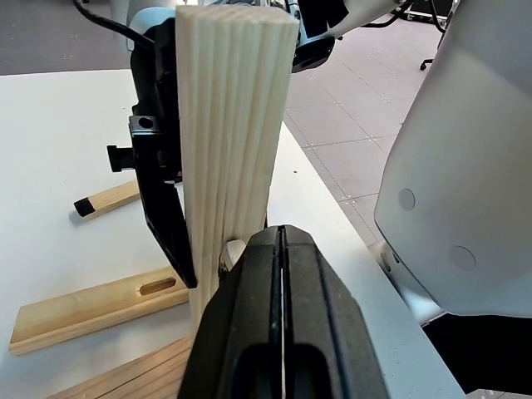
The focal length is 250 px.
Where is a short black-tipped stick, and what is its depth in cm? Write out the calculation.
Position in the image: (112, 197)
Opposite edges: (104, 191), (112, 209)
Apparent size = sqrt((112 - 104)^2 + (209 - 191)^2) = 20 px
Actual size ≈ 2.2 cm
Distance = focal length * actual size / apparent size = 250 * 2.2 / 20 = 27.5 cm
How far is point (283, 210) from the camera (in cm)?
33.6
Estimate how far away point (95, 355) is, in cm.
20.2
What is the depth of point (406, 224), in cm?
23.9
